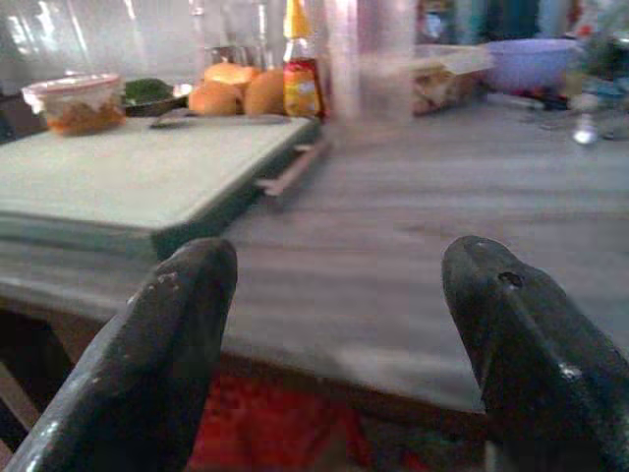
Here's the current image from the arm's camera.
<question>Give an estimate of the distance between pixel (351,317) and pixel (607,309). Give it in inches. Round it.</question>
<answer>5 inches</answer>
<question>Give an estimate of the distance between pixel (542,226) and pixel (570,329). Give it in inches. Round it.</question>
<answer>9 inches</answer>
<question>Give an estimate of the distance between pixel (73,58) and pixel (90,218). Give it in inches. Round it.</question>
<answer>32 inches</answer>
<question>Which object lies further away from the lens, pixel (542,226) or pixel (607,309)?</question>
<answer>pixel (542,226)</answer>
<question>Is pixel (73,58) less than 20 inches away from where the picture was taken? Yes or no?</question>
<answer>no</answer>
